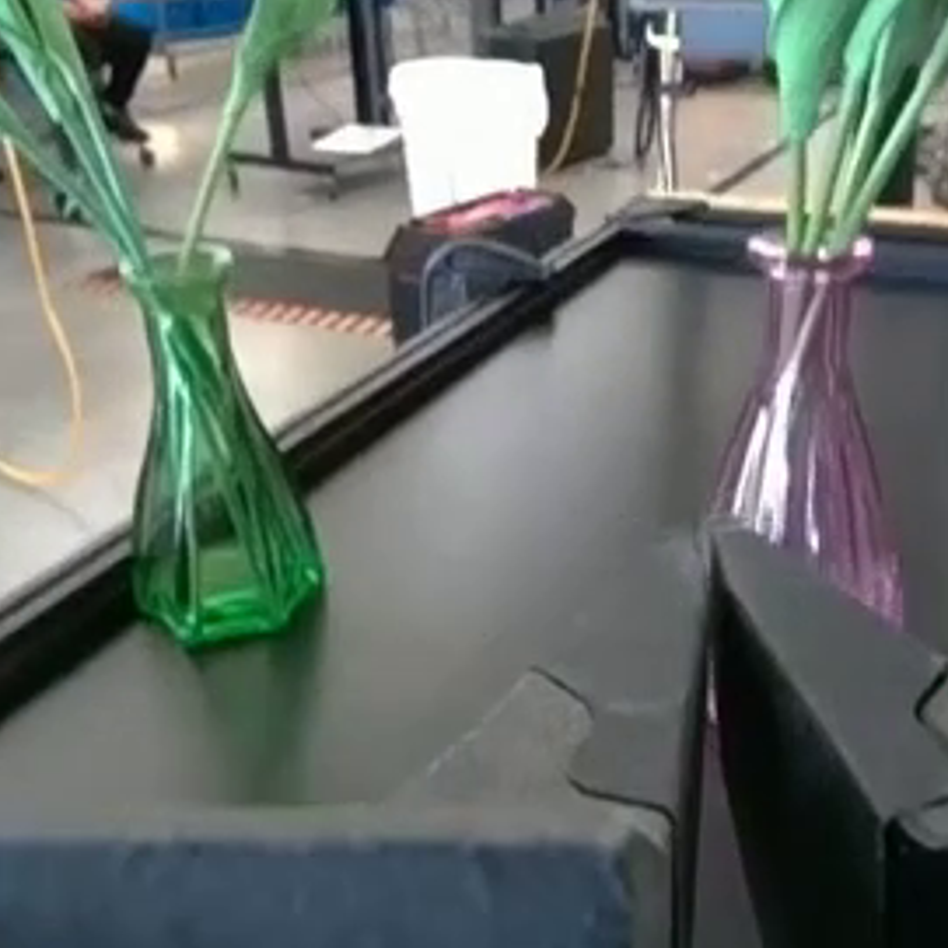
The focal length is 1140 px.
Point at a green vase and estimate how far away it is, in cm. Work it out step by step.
Location: (225, 561)
Endpoints: (150, 266), (244, 639)
Apparent span = sqrt((244 - 150)^2 + (639 - 266)^2) = 385 px
Physical span ≈ 13.3 cm
Depth = focal length * physical span / apparent span = 1140 * 13.3 / 385 = 39.4 cm
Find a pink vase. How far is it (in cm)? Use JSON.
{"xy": [799, 487], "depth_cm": 31.5}
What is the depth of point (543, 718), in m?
0.068
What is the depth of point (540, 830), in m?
0.035
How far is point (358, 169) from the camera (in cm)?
435.4
